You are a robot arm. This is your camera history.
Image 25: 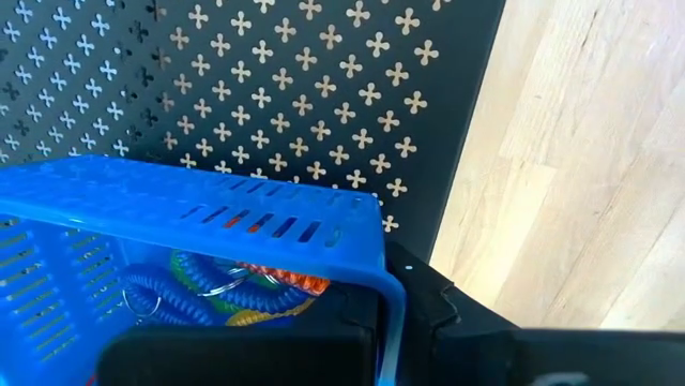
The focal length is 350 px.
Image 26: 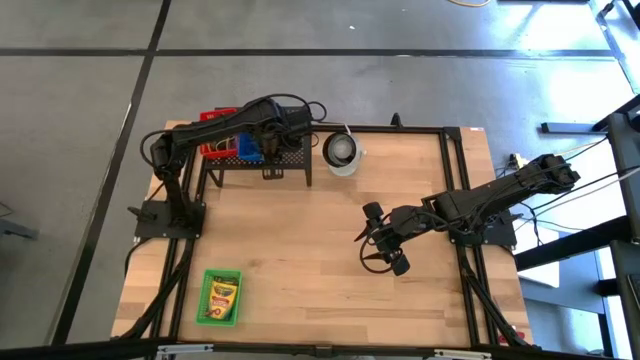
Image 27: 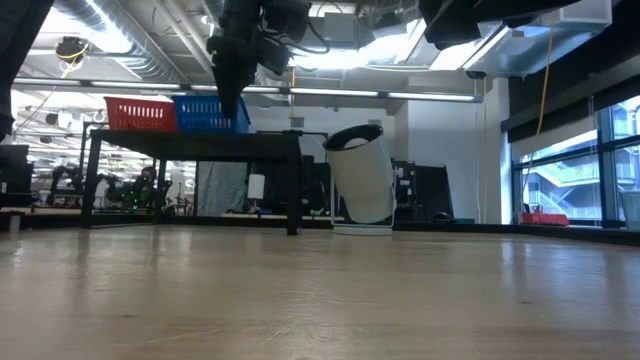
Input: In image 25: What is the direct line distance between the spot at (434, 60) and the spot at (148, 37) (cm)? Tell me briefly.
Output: Straight line: 10.0 centimeters.
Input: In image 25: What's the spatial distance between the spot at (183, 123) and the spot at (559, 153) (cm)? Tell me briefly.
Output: Close to 25.6 centimeters.
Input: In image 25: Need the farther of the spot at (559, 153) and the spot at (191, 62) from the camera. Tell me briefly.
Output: Looks like the spot at (559, 153).
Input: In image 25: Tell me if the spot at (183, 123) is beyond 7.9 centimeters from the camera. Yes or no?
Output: Yes.
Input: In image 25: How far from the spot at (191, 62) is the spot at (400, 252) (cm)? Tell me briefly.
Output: I get 9.8 centimeters.
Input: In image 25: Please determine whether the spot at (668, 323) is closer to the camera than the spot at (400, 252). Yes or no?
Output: No.
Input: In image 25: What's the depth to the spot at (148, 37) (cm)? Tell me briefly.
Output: About 12.2 centimeters from the camera.
